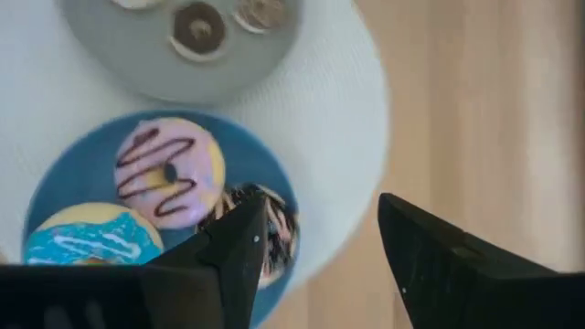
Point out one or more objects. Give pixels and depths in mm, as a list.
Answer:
- pink donut (168, 179): 211 mm
- blue-iced donut (91, 239): 180 mm
- dark sprinkled donut (281, 232): 232 mm

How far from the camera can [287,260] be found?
0.235 m

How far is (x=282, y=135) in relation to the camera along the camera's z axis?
283 mm

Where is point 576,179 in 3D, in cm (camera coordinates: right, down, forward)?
(37.7, 2.0, 39.0)

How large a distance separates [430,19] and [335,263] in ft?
0.952

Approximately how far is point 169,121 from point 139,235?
8.1 centimetres

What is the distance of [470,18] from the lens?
0.351 metres

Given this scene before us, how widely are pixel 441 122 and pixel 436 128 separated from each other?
0.033 feet

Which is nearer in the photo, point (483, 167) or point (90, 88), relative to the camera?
point (90, 88)

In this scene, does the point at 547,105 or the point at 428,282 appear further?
the point at 547,105

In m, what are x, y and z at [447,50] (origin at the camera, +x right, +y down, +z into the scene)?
(0.180, -0.131, 0.341)

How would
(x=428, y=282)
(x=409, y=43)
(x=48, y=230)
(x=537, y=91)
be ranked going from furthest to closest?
(x=537, y=91)
(x=409, y=43)
(x=48, y=230)
(x=428, y=282)

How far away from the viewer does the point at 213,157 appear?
0.216 metres

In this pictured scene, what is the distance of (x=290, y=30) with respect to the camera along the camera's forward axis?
286mm

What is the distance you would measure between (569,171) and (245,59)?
0.436 meters

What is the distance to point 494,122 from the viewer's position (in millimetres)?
357

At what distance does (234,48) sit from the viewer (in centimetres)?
26.9

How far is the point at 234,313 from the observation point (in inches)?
3.01
